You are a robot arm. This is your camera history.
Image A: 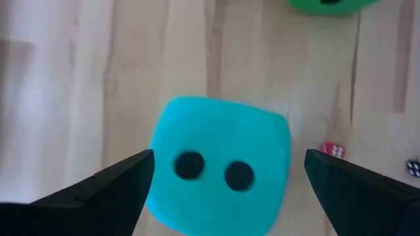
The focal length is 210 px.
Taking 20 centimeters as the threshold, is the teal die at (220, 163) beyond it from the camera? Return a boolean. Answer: False
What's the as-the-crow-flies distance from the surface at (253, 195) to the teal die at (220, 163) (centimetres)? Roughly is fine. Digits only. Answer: 2
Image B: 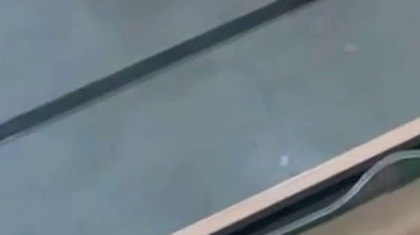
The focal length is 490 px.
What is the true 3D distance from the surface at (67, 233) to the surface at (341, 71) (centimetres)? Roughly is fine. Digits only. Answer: 91
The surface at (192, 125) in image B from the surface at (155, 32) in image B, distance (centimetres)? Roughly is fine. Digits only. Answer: 46
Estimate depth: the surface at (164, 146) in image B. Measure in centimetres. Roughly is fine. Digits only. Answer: 146
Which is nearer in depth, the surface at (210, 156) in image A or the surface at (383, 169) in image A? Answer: surface at (210, 156) in image A
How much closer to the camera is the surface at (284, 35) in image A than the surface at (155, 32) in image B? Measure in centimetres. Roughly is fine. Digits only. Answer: 159
